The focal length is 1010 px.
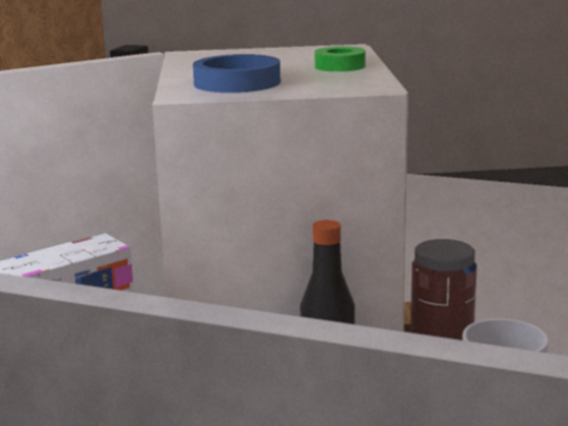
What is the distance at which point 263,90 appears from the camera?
1100 mm

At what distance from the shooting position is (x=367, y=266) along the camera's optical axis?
112.6 centimetres

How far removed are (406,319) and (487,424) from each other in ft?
2.803

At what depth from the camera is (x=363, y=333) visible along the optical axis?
45.2 centimetres

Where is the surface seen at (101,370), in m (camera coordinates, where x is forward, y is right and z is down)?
(0.499, -0.091, 0.078)

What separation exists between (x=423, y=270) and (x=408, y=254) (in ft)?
1.344

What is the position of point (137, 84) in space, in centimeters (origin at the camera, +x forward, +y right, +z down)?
(131.9, -19.2, -16.8)

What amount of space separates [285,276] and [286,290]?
0.017 meters

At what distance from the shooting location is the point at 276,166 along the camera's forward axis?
1080mm

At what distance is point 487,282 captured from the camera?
148.3 centimetres

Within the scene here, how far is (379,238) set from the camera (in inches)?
43.94

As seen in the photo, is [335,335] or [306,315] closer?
[335,335]

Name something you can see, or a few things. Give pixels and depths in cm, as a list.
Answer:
- jar (443, 288): 117.3 cm

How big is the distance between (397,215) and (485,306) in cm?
35.8

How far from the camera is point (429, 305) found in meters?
1.187

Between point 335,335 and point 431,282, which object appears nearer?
point 335,335

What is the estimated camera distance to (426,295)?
118.6 centimetres

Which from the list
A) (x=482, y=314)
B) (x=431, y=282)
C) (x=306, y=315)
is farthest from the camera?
(x=482, y=314)
